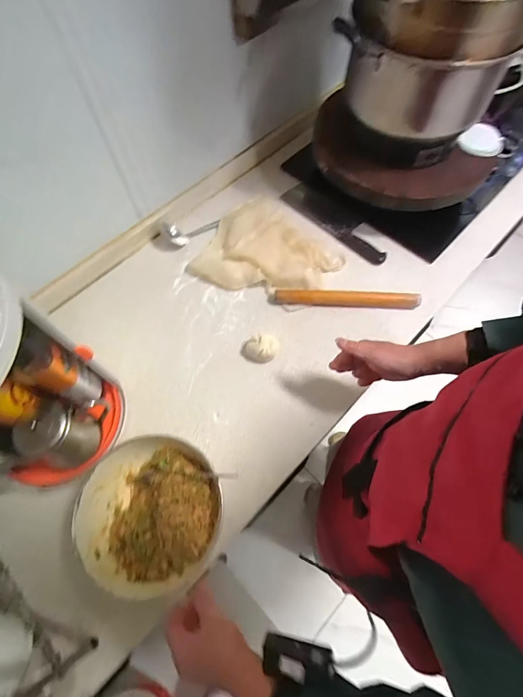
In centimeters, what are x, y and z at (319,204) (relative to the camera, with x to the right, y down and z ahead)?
(13.5, -33.5, 79.4)

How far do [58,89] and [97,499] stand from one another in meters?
0.59

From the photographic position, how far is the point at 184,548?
0.46m

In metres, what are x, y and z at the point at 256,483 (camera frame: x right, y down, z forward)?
(-0.008, 0.224, 0.566)

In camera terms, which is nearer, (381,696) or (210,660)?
(381,696)

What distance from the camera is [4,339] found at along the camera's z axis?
12.49 inches

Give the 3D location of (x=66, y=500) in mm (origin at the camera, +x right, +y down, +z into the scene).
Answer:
(-330, 257, 577)

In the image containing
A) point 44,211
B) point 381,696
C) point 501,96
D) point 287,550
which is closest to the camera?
point 381,696

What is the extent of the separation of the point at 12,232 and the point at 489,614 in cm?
83.2

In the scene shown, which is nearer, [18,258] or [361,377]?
[361,377]

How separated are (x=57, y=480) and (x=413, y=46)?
2.664 feet

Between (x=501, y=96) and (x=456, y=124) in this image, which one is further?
(x=501, y=96)

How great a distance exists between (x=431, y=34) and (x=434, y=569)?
23.09 inches

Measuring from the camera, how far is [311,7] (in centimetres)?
60.9

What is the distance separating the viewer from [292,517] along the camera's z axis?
3.905ft

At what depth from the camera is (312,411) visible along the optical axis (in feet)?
1.95

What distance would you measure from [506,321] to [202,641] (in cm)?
54.3

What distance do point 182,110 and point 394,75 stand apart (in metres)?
0.43

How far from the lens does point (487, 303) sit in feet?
4.75

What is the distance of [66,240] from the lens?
69.2cm

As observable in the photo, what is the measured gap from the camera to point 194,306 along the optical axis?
67.8cm

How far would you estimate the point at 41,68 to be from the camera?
45.2 cm

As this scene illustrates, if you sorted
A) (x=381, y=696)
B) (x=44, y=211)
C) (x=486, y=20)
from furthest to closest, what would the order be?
(x=44, y=211) → (x=486, y=20) → (x=381, y=696)
